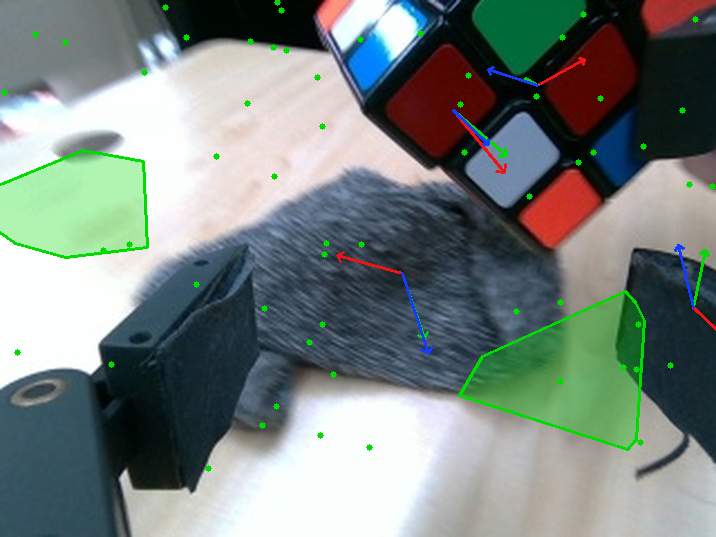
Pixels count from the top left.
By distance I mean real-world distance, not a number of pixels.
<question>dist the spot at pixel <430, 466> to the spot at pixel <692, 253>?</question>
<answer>7.3 inches</answer>
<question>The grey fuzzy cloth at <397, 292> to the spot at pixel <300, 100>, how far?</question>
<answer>11.8 inches</answer>
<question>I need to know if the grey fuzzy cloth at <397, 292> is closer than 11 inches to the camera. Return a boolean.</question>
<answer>true</answer>
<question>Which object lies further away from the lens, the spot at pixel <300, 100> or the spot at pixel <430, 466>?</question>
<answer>the spot at pixel <300, 100></answer>
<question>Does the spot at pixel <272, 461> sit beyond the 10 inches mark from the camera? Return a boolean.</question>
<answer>false</answer>
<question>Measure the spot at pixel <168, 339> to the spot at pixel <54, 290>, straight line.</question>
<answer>9.2 inches</answer>
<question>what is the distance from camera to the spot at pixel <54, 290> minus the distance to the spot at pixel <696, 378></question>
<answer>7.4 inches</answer>
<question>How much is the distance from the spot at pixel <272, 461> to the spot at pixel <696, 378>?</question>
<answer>5.8 inches</answer>
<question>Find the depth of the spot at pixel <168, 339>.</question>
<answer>2.8 inches</answer>
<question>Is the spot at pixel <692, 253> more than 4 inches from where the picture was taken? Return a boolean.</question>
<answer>true</answer>
